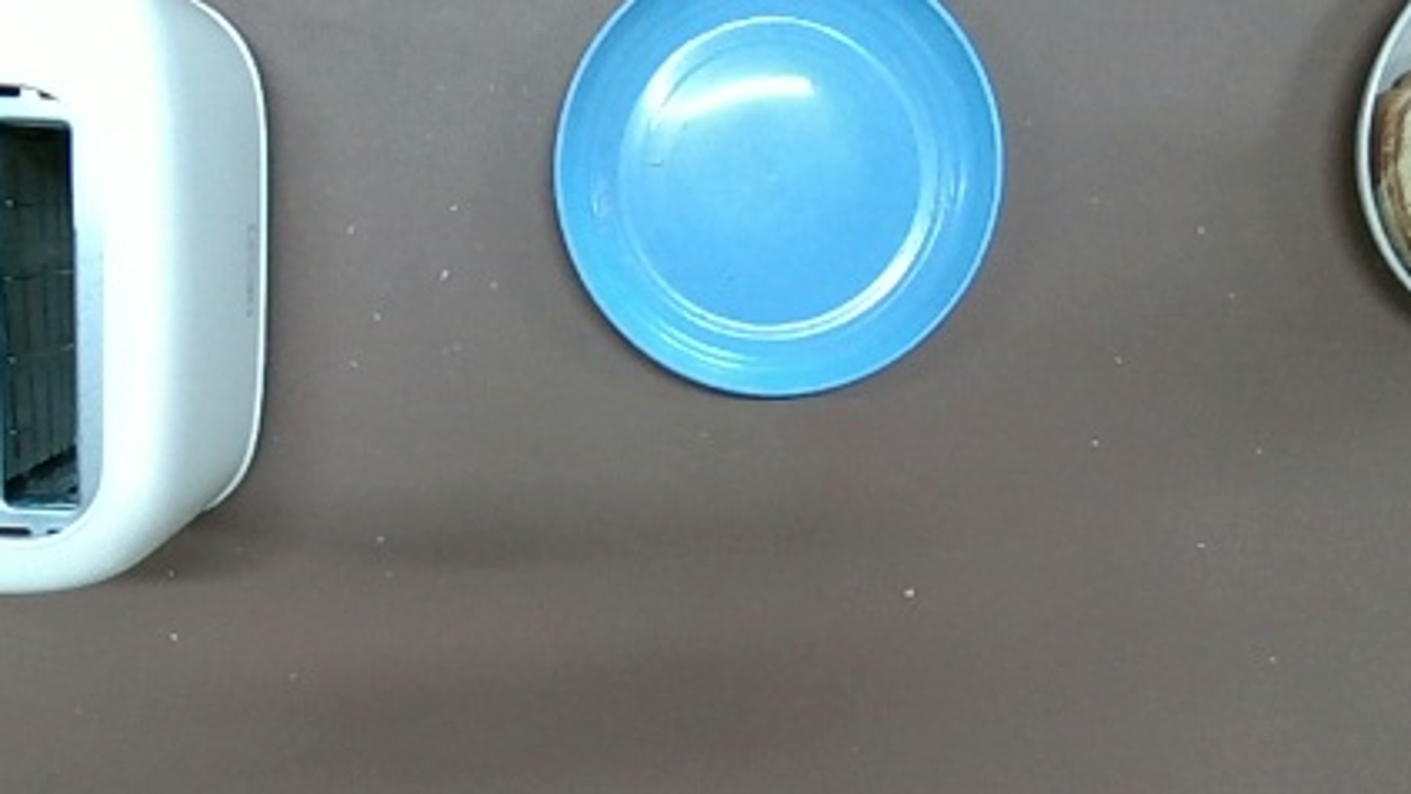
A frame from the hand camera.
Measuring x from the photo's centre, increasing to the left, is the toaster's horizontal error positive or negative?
Positive
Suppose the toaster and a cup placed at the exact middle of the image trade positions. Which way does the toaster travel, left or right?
Right
